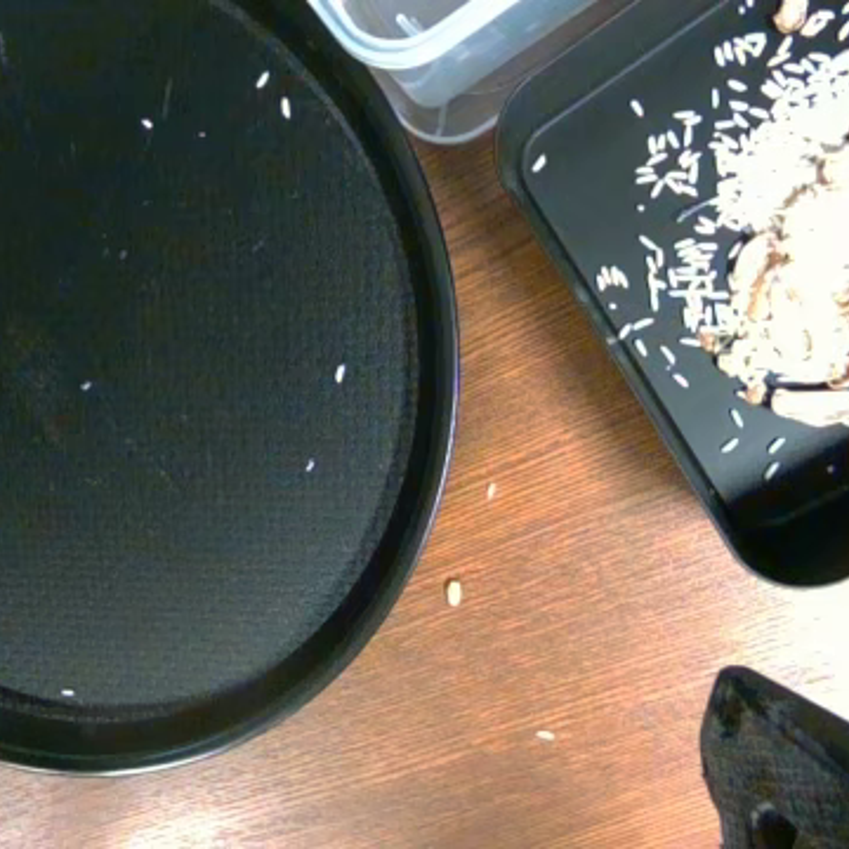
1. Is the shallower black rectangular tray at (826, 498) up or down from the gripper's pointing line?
down
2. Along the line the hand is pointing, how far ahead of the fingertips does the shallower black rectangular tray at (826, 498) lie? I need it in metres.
0.163 m
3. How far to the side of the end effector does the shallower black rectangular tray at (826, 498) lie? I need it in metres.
0.173 m to the right
